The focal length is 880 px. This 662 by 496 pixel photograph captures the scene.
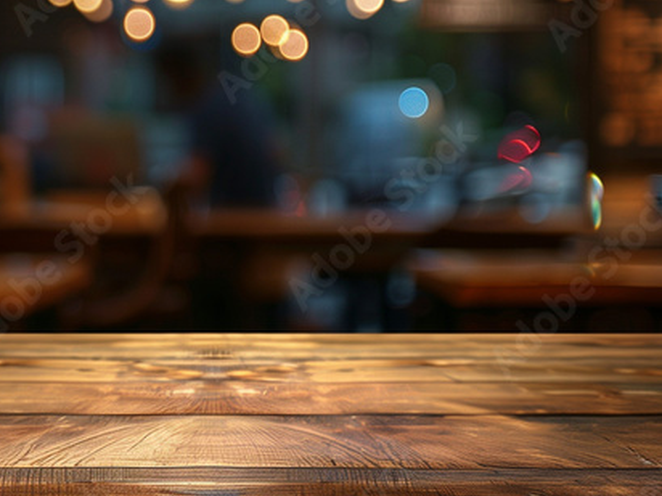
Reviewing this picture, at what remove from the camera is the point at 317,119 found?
32.2 feet

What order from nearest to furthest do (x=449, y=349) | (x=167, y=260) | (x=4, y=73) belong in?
(x=449, y=349)
(x=167, y=260)
(x=4, y=73)

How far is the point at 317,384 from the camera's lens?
1095mm

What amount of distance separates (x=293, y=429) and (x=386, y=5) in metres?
9.99

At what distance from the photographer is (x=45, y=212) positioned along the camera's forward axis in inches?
159

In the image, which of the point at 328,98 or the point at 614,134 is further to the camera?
the point at 328,98

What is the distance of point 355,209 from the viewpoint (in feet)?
19.6

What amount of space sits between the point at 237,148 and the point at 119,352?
3.25 meters

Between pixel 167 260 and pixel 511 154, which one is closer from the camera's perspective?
pixel 167 260

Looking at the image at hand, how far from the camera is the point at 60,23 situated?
32.4ft

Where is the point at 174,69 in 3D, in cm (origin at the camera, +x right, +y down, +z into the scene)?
(-73, -83, 399)

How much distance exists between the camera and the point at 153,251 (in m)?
3.20

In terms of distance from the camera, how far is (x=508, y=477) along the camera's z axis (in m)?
0.79

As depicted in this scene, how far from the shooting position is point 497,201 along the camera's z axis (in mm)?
5060

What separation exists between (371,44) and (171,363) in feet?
33.4

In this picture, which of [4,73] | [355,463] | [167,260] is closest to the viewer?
[355,463]

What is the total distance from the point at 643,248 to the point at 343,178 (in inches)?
224

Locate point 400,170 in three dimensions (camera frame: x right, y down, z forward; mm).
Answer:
(704, -819, 9393)

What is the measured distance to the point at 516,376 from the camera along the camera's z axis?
116cm

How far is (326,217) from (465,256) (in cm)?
110

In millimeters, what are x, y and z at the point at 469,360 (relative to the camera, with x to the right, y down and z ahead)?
(183, 150, 1252)

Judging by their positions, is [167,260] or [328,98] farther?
[328,98]

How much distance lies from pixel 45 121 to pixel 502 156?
516cm
